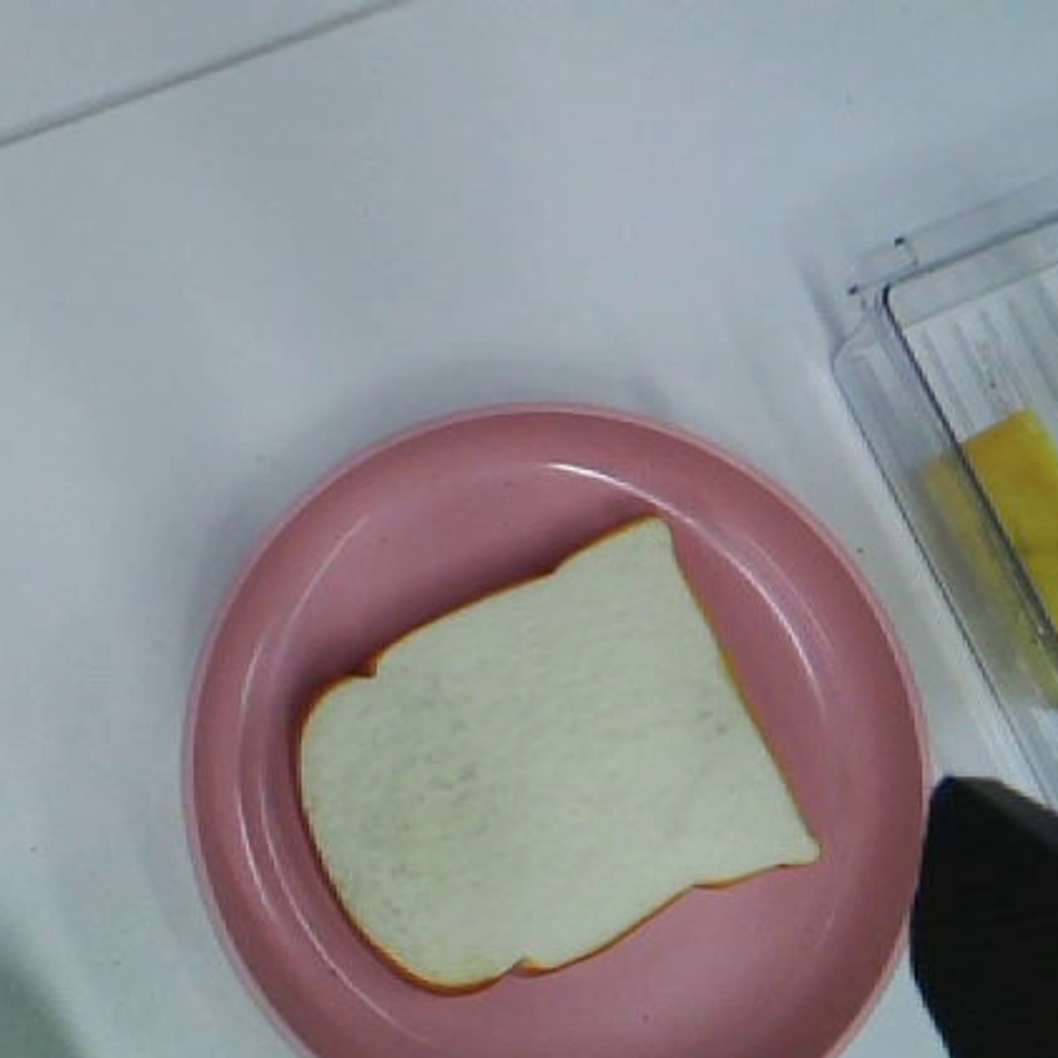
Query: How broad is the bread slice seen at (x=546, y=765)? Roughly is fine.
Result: 13 cm
